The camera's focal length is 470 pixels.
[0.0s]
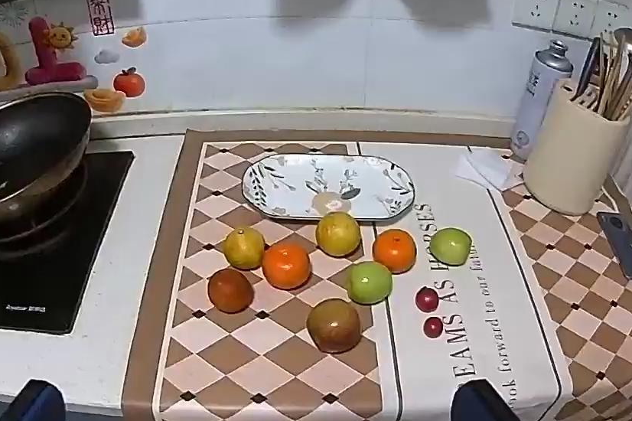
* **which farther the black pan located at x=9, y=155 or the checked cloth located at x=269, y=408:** the black pan
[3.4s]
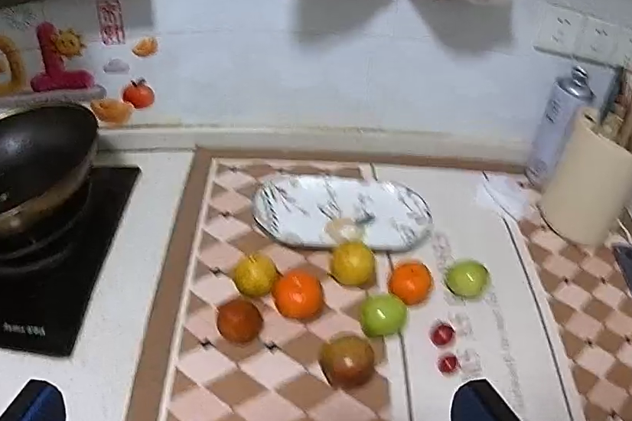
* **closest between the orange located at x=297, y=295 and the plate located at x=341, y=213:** the orange
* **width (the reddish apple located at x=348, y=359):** 64 mm
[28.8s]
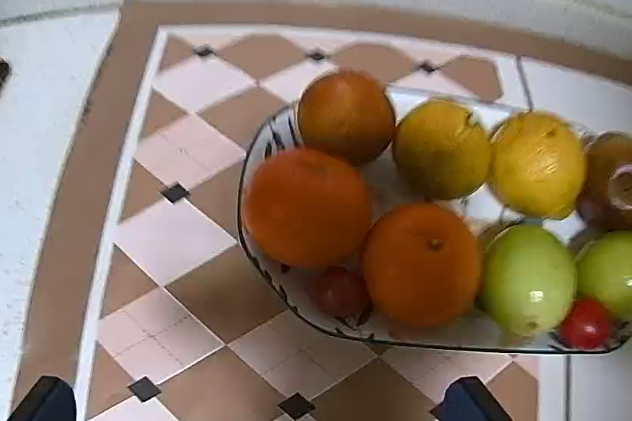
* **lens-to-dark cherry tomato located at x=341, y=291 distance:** 226 mm
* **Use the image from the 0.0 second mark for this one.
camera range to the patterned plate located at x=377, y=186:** 759 mm
